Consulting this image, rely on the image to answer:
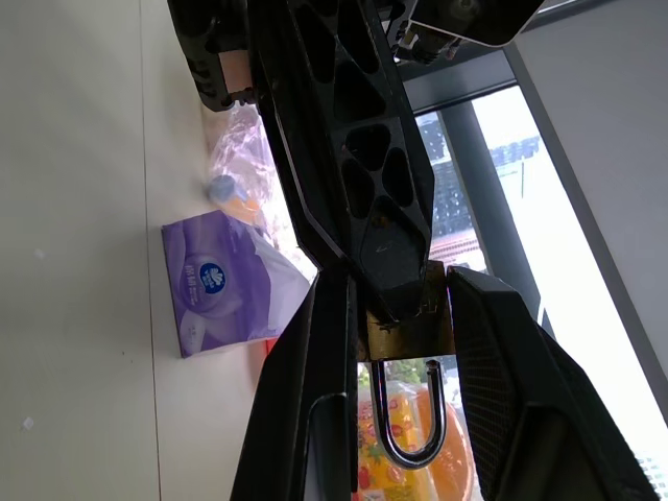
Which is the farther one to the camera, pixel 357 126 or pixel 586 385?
pixel 357 126

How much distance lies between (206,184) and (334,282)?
442 mm

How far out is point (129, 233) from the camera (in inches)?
12.47

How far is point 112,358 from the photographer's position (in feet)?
0.870

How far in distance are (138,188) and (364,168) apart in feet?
1.018

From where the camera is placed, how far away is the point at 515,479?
63mm

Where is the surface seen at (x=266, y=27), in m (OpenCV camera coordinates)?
(-0.015, -0.053, 0.097)

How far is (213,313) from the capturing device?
0.344 metres

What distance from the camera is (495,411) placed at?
0.066m

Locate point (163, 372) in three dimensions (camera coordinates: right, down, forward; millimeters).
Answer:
(-126, 94, 313)

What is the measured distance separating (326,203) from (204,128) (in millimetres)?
486

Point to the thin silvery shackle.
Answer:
(406, 423)

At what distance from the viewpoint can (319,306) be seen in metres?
0.075

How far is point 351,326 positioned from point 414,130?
47mm

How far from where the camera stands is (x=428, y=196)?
0.092 m

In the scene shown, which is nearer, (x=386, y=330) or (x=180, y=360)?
(x=386, y=330)

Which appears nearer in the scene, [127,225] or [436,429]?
[436,429]

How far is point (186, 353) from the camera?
13.40 inches
